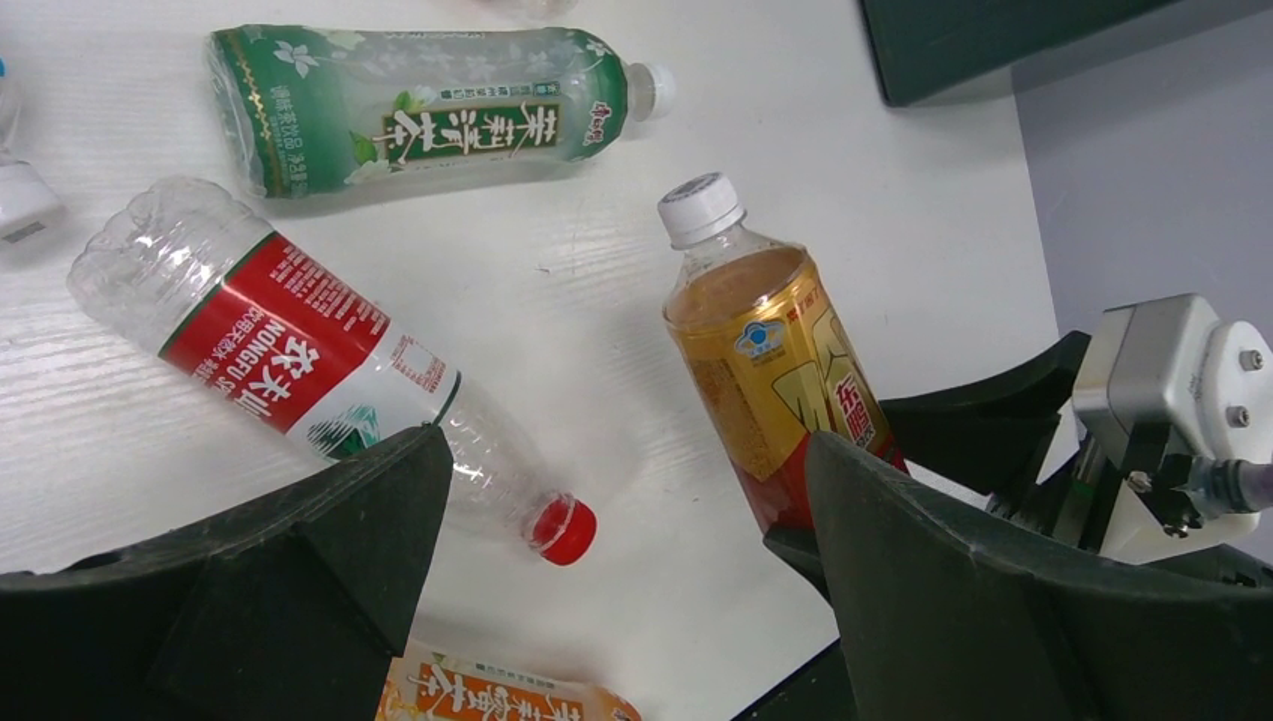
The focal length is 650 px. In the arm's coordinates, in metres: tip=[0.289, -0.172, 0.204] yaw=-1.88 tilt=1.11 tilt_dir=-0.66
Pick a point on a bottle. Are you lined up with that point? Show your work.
Bottle: at (188, 277)
Spot straight below the gripper: (407, 437)
Gap right in the image ~ -0.089 m
Gap up in the image ~ 0.053 m
Image right, in the arm's axes = (cos(yaw), sin(yaw)) = (cos(-1.88), sin(-1.88)) = (-0.304, -0.953)
Image up, in the arm's axes = (-sin(yaw), cos(yaw)) = (0.953, -0.304)
Move = gap right * image right + gap up * image up = -0.089 * (-0.304, -0.953) + 0.053 * (0.953, -0.304) = (0.078, 0.069) m
New position = tip + move = (0.289, -0.172) + (0.078, 0.069) = (0.367, -0.103) m
Distance to move = sqrt(0.078**2 + 0.069**2) = 0.104 m
Lined up (within 0.02 m)? 0.104 >= 0.02, so no
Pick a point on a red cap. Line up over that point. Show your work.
Red cap: at (568, 518)
Spot straight below the gripper: (407, 437)
Gap right in the image ~ 0.065 m
Gap up in the image ~ -0.038 m
Image right, in the arm's axes = (cos(yaw), sin(yaw)) = (cos(-1.88), sin(-1.88)) = (-0.304, -0.953)
Image up, in the arm's axes = (-sin(yaw), cos(yaw)) = (0.953, -0.304)
Move = gap right * image right + gap up * image up = 0.065 * (-0.304, -0.953) + (-0.038) * (0.953, -0.304) = (-0.056, -0.050) m
New position = tip + move = (0.289, -0.172) + (-0.056, -0.050) = (0.233, -0.222) m
Distance to move = sqrt((-0.056)**2 + (-0.050)**2) = 0.075 m
Lined up to begin with (within 0.02 m)? 0.075 >= 0.02, so no
